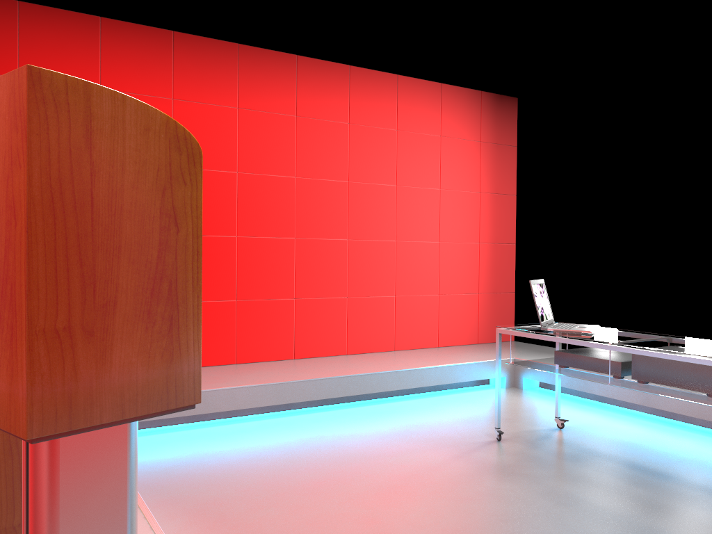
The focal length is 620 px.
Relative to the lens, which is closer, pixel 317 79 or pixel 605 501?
pixel 605 501

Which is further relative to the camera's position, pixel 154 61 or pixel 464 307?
pixel 464 307

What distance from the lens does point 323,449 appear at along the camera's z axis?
11.5ft

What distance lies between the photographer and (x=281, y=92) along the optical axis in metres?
4.98

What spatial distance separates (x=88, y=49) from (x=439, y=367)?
3438 mm

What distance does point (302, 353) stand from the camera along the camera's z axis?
5.12 meters

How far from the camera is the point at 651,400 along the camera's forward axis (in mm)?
4177

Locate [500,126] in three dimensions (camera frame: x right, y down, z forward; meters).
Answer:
(1.45, -1.41, 6.21)

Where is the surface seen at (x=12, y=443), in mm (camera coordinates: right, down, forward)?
(-629, 324, 1128)

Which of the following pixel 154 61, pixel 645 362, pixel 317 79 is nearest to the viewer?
pixel 645 362

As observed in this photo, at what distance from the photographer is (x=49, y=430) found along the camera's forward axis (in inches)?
26.9

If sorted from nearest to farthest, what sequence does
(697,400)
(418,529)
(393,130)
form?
(418,529) < (697,400) < (393,130)

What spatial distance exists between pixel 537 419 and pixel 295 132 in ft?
9.46

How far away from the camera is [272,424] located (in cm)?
403

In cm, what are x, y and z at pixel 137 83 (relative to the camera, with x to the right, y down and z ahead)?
(-156, -132, 441)

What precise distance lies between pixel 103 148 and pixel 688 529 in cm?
272

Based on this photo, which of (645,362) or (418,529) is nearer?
(418,529)

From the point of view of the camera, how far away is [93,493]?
2.62 feet

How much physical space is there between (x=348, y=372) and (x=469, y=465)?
1.46m

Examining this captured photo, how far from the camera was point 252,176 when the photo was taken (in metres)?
4.87

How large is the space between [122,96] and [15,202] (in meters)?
0.18

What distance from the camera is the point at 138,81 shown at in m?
4.41

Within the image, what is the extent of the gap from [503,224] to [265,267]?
8.58 feet
